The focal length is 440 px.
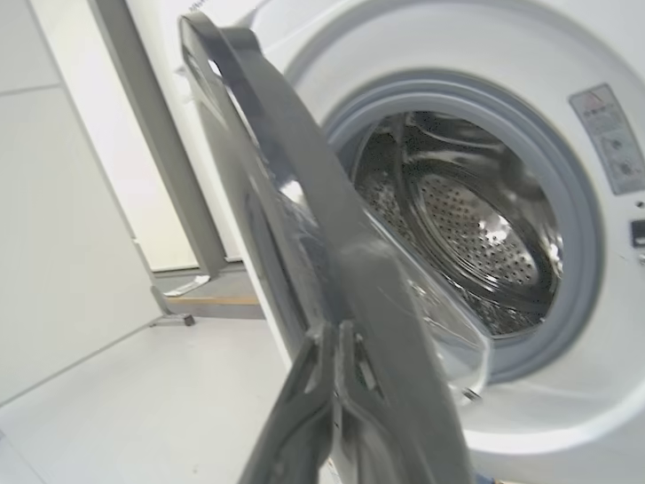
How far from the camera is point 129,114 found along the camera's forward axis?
2.73 meters

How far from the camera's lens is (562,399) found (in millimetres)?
437

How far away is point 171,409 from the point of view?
146.3cm

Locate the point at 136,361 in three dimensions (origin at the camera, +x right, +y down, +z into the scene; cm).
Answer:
(-90.7, 57.5, 209.0)

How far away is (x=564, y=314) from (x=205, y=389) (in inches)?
54.88

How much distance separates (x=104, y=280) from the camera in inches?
90.90

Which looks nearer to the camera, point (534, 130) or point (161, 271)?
point (534, 130)

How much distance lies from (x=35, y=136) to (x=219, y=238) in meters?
1.06

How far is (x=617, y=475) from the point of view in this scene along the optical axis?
39.9cm

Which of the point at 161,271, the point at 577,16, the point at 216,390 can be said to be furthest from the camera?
the point at 161,271

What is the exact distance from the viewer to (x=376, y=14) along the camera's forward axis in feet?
1.39

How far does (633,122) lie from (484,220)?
0.56 metres

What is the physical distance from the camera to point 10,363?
193.8 cm

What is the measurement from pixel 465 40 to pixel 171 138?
2562mm

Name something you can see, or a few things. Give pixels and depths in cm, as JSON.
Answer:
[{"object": "shiny perforated steel drum", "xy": [474, 226], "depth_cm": 89.5}]

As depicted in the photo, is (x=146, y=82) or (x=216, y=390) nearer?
(x=216, y=390)

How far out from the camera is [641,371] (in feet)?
1.22

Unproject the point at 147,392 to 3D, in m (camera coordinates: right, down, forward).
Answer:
(-0.689, 0.590, 1.672)
